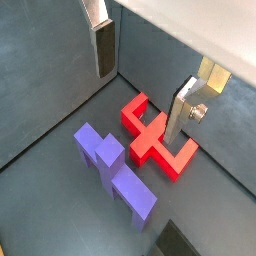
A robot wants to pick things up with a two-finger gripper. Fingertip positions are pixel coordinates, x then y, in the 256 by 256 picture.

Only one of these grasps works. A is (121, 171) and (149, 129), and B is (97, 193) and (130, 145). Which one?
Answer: B

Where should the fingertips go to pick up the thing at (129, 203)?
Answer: [[88, 178], [132, 150]]

